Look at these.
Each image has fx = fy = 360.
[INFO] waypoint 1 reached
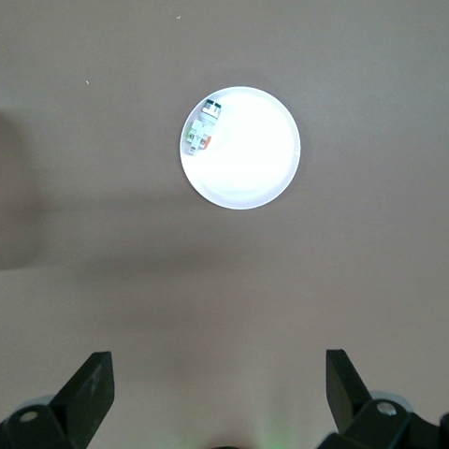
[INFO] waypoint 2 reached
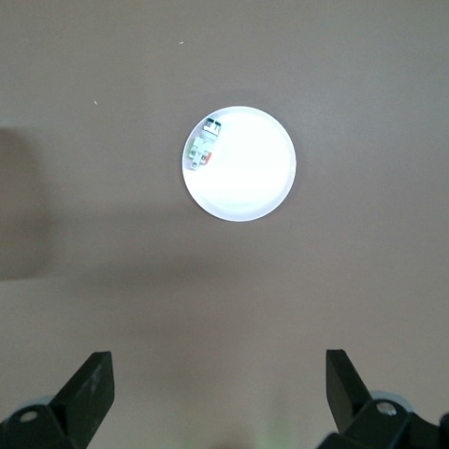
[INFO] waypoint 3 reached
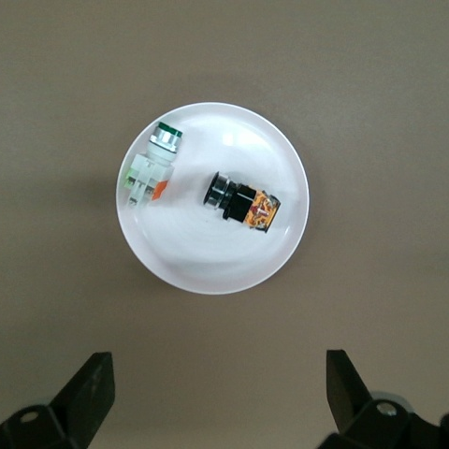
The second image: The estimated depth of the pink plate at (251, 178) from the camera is 60.5 cm.
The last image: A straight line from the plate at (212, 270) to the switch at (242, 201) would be 8.7 cm long.
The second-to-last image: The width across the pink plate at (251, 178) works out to 18.5 cm.
